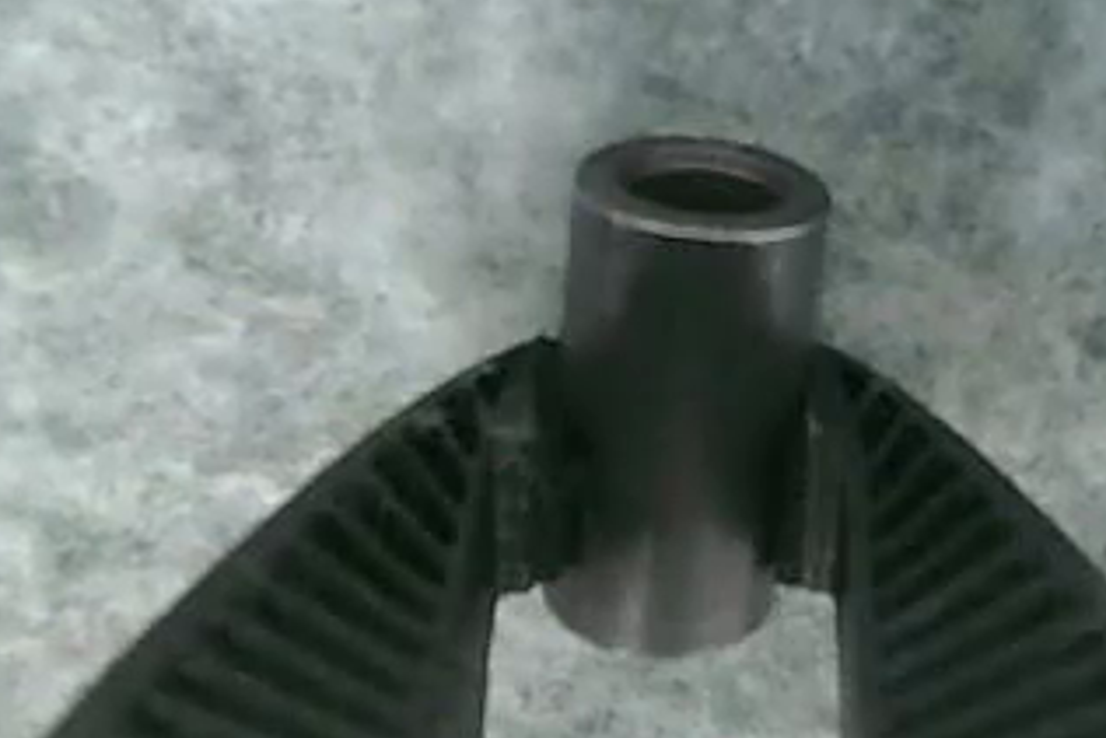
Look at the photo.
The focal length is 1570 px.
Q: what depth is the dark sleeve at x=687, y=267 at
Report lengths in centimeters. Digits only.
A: 10.8
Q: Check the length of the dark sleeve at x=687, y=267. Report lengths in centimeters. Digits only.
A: 3.9
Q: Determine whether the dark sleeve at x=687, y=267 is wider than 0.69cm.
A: Yes
